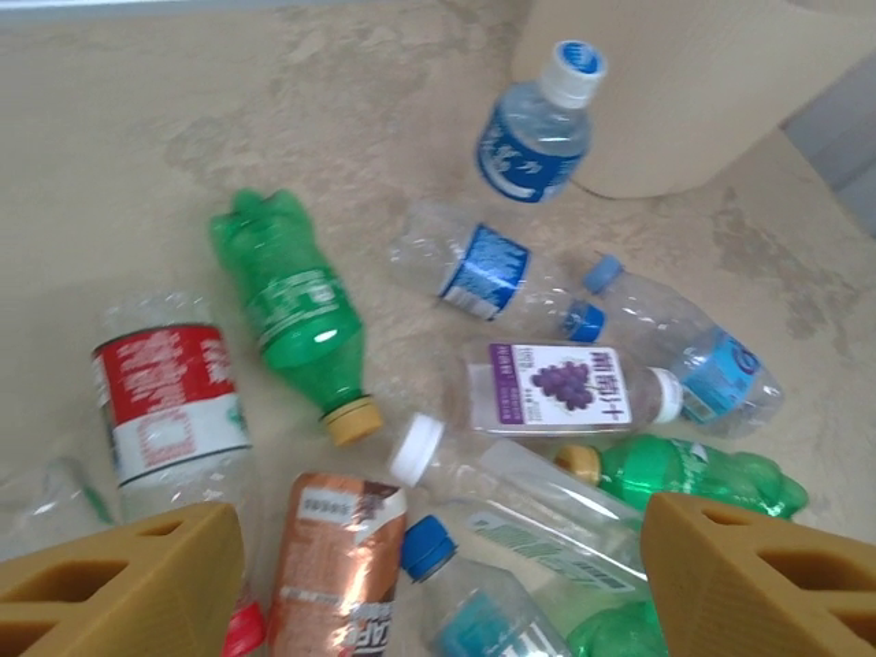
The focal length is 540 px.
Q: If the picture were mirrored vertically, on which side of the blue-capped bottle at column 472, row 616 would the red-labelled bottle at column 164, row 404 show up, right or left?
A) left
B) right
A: A) left
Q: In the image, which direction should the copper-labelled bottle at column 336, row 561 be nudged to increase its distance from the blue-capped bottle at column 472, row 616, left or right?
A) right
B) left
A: B) left
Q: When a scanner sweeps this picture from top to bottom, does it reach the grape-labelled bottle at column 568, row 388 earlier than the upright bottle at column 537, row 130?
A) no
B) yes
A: A) no
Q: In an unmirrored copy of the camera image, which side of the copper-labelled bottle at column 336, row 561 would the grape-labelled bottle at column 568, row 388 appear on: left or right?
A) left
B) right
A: B) right
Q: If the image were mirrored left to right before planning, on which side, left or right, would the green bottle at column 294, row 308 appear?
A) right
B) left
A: A) right
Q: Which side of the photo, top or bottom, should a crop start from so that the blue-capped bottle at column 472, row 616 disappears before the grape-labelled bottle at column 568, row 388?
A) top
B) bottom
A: B) bottom
